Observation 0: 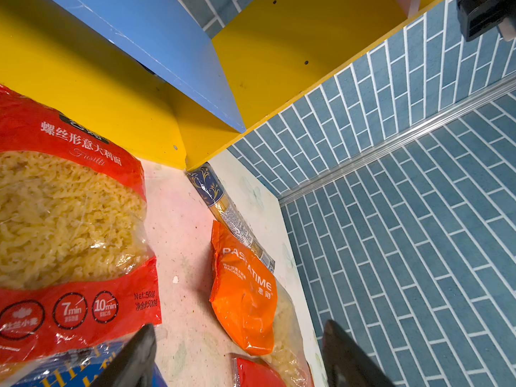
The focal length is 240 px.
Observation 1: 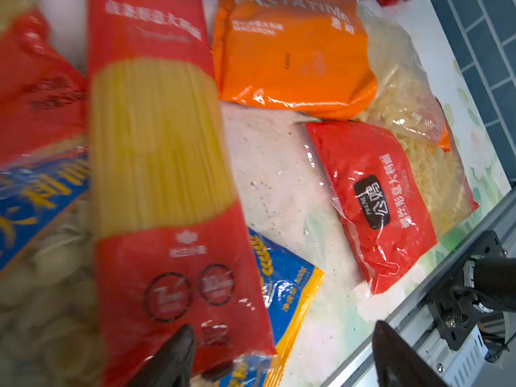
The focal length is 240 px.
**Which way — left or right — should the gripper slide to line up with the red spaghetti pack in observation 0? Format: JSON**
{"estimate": "left"}

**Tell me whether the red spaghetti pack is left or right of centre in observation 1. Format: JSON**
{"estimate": "right"}

